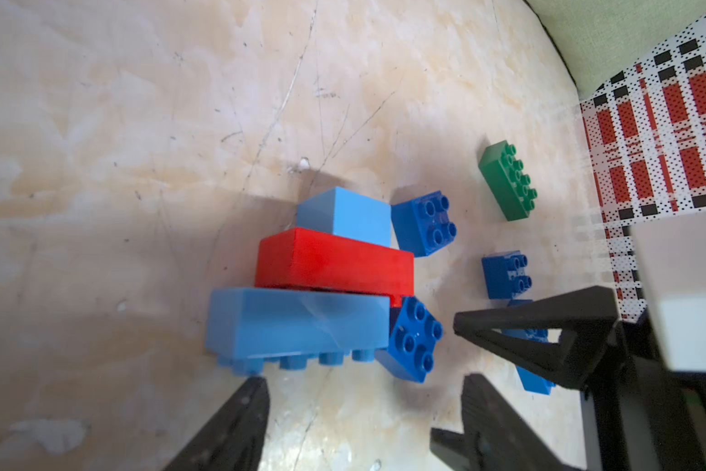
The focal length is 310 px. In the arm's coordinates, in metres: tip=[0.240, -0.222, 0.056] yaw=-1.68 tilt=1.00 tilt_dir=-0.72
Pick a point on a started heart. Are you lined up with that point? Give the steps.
Started heart: at (328, 274)
Going straight down, the gripper lands at: (288, 372)
Gap right in the picture ≈ -0.004 m
Gap up in the picture ≈ 0.035 m
Picture right, in the arm's axes = (cos(yaw), sin(yaw)) = (cos(-1.68), sin(-1.68)) = (-0.109, -0.994)
Picture up, in the arm's axes = (-sin(yaw), cos(yaw)) = (0.994, -0.109)
Move = gap right · picture right + gap up · picture up = -0.004 · (-0.109, -0.994) + 0.035 · (0.994, -0.109) = (0.035, 0.000) m
Goal = tip + move = (0.240, -0.222) + (0.035, 0.000) = (0.275, -0.222) m
Length of the move = √(0.035² + 0.000²) = 0.035 m
Lined up (within 0.02 m)? 0.035 ≥ 0.02, so no
